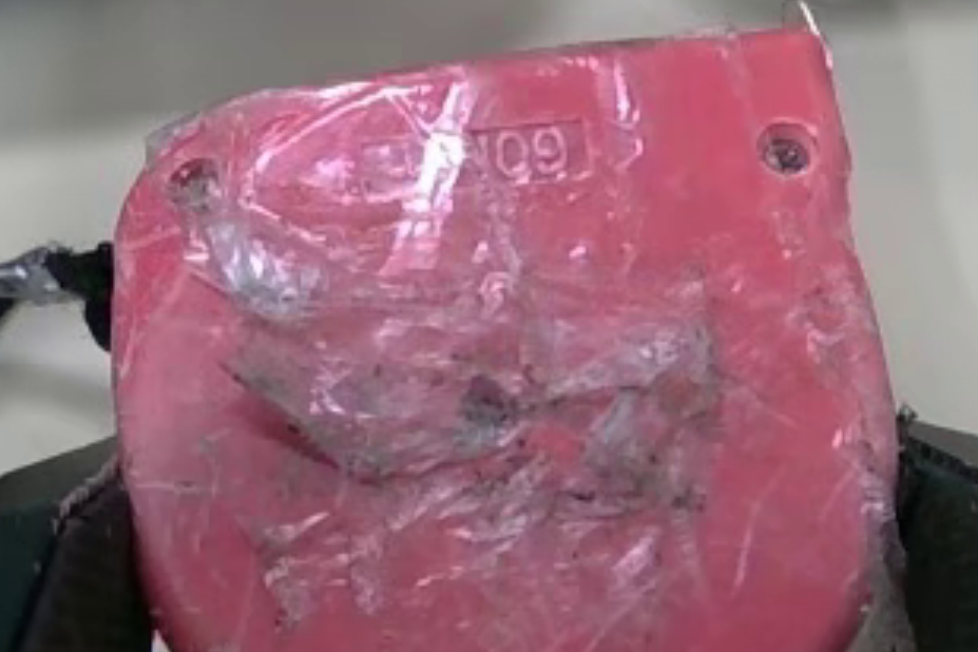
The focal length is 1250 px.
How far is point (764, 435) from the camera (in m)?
0.087
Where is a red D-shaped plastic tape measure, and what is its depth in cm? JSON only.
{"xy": [511, 413], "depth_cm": 8.8}
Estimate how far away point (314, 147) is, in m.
0.096
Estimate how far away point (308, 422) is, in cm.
8.9
